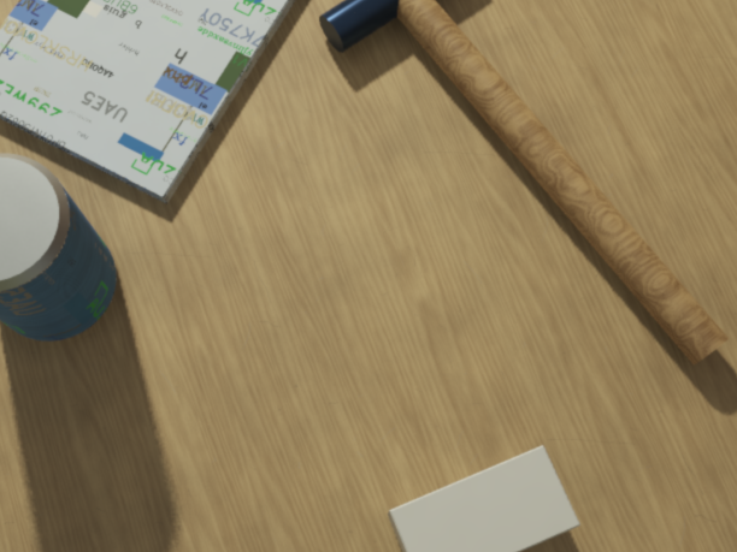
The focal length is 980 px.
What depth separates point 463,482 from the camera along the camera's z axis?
525 millimetres

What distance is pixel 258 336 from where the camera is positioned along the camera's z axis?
1.909ft

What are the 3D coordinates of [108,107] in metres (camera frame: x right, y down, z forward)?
(-0.162, -0.105, 0.613)

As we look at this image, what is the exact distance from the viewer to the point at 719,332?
1.845ft

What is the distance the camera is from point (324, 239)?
600 millimetres

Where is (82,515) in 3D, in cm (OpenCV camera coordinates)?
(-16.0, 13.4, 55.0)

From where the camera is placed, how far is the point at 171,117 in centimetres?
61.1

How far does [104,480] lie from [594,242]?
0.316 metres

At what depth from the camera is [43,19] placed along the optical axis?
2.068 ft

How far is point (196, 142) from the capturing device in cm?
60.7

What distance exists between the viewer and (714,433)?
0.569 metres

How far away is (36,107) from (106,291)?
134 mm

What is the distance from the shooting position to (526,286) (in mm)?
593

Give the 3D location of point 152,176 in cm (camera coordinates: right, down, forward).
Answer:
(-13.2, -6.1, 59.9)

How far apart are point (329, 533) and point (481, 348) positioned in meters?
0.139

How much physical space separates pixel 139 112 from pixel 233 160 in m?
0.065

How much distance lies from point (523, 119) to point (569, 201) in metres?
0.058
